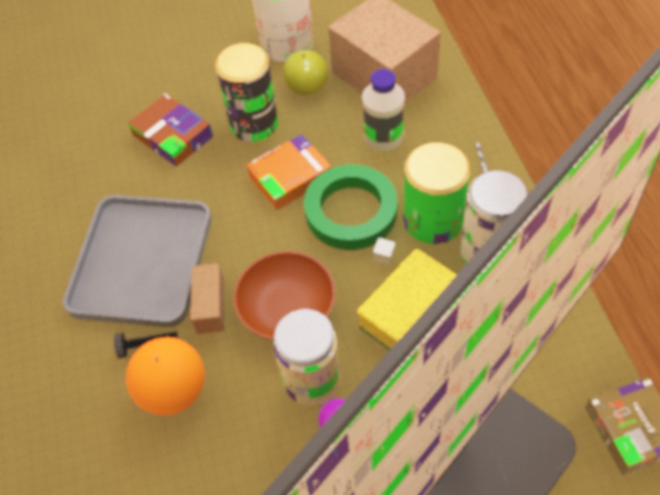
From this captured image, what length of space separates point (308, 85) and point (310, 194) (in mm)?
177

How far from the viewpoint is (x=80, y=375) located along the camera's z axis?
3.064ft

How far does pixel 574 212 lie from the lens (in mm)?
591

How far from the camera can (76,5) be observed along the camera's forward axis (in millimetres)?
1282

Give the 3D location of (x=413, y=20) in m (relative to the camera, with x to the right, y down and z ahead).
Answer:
(0.111, -0.304, 1.096)

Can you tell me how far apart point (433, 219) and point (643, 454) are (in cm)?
33.4

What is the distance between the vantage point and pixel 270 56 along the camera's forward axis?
1.18 meters

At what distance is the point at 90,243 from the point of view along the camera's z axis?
1023mm

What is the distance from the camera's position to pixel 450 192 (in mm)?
912

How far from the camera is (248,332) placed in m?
0.95

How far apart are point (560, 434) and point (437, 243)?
0.873 feet

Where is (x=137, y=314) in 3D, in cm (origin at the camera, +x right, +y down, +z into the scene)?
(-22.3, 7.7, 96.9)

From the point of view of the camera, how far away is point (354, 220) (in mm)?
1028

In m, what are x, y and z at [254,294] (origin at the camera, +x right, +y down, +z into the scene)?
(-0.088, 0.054, 0.968)

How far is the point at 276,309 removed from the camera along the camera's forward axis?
96.0cm
